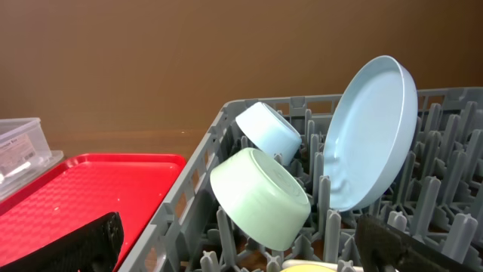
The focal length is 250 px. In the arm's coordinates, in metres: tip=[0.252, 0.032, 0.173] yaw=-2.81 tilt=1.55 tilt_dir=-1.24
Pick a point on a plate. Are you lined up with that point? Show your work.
Plate: pixel (374, 129)
Going straight down, the gripper lands: below the picture
Offset right in the picture ≈ 0.161 m
Offset up in the picture ≈ 0.205 m
Picture right, in the arm's axes = (cos(yaw), sin(yaw)) = (cos(-2.81), sin(-2.81)) = (-0.946, -0.326)
Picture up, in the arm's axes = (-sin(yaw), cos(yaw)) = (0.326, -0.946)
Move = offset right · picture right + offset up · picture up = 0.161 · (-0.946, -0.326) + 0.205 · (0.326, -0.946) = (-0.085, -0.246) m
Goal = tip + move = (0.252, 0.032) + (-0.085, -0.246) = (0.167, -0.214) m
Length of the move = √((-0.085)² + (-0.246)²) = 0.260 m
Lined up (within 0.02 m)? 0.260 ≥ 0.02, so no
